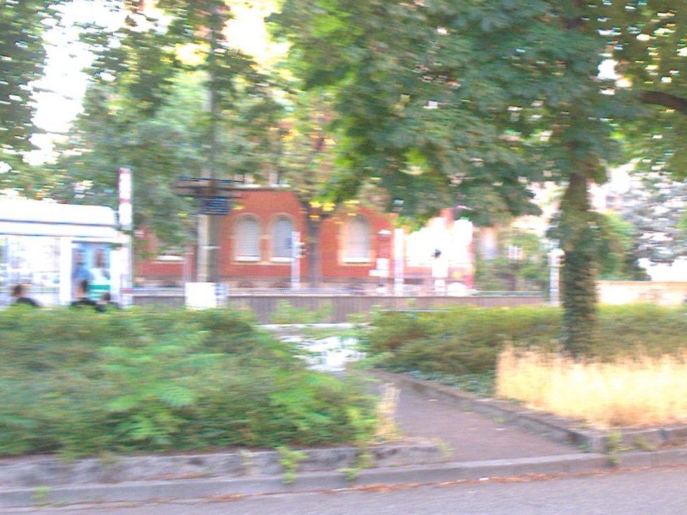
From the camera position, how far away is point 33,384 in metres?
9.61

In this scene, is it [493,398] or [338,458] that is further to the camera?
[493,398]

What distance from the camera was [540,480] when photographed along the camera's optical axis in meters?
8.90

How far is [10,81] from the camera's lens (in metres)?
12.5

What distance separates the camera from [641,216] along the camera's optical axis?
67.2 metres

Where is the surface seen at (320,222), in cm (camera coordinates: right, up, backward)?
(-123, 177, -5914)

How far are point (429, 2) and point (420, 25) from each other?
25 centimetres

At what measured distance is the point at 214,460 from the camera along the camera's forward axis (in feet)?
27.1

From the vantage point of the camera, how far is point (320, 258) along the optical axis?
5937cm

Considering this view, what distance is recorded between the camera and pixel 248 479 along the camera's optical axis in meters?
8.19

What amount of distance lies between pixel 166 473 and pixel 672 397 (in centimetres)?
529

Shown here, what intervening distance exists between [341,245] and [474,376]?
1916 inches

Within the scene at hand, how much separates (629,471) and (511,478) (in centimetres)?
112

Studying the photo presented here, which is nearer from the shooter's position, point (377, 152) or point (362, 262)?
point (377, 152)

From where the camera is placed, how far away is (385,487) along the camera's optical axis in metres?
8.53

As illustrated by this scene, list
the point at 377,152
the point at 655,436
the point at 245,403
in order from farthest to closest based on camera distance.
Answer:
the point at 377,152 > the point at 655,436 > the point at 245,403

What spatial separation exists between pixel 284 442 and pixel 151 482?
3.69ft

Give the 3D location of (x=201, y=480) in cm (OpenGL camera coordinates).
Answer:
(-103, -154, -807)

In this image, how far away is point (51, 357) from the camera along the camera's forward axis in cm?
963

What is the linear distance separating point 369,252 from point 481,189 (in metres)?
51.0

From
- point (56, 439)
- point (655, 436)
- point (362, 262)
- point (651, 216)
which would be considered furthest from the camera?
point (651, 216)

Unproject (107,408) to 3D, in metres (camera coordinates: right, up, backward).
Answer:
(-1.78, -1.09, -8.40)

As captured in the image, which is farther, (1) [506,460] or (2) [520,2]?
(2) [520,2]
